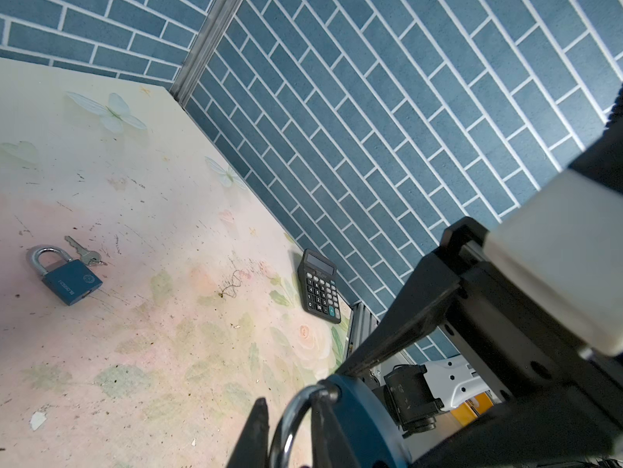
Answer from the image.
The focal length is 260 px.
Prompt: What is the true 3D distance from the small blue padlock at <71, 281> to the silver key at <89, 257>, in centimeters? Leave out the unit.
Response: 4

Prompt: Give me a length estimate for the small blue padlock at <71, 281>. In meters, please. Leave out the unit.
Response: 0.07

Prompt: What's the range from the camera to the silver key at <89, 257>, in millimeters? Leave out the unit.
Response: 307

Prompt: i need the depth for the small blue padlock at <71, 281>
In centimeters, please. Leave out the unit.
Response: 27

